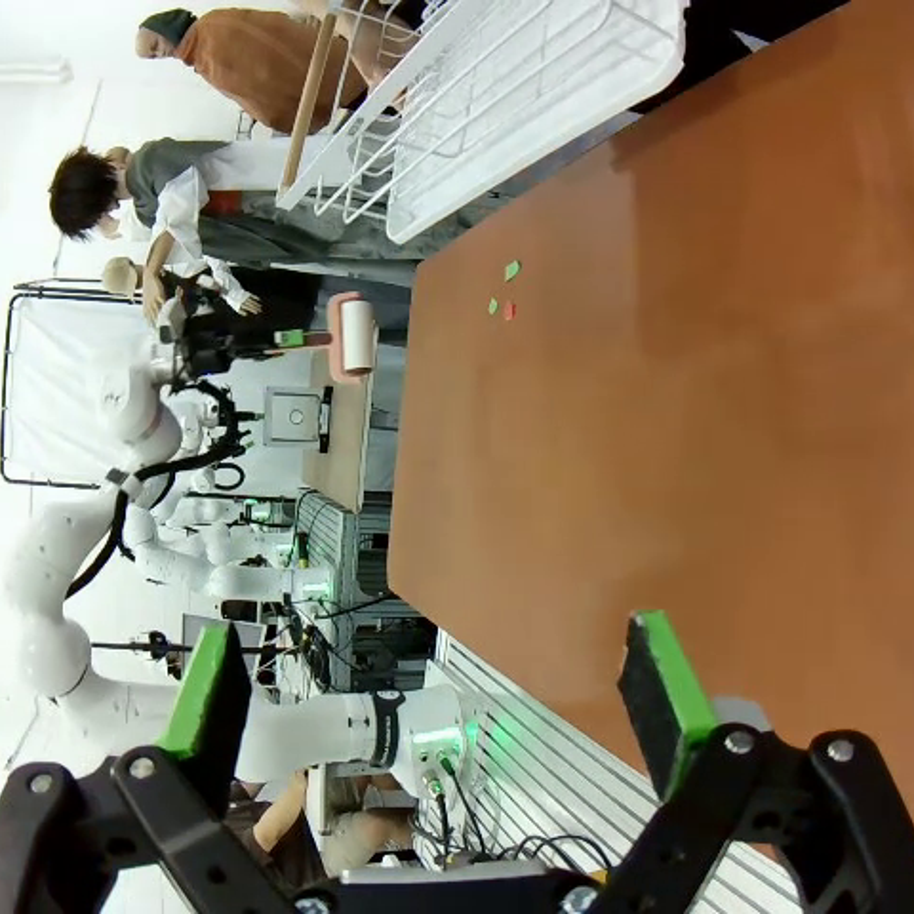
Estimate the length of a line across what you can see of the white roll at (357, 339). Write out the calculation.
Actual size ≈ 11.0 cm
Edges: (355, 299), (359, 373)
Size in the image = sqrt((359 - 355)^2 + (373 - 299)^2) = 74 px
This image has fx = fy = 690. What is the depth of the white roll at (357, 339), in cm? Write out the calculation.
Depth = focal length * actual size / size in the image = 690 * 11.0 / 74 = 102.6 cm
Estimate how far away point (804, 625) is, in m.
0.41
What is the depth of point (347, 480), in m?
2.36
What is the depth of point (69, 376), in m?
2.89
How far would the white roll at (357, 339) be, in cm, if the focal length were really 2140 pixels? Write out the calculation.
Depth = focal length * actual size / size in the image = 2140 * 11.0 / 74 = 318.1 cm
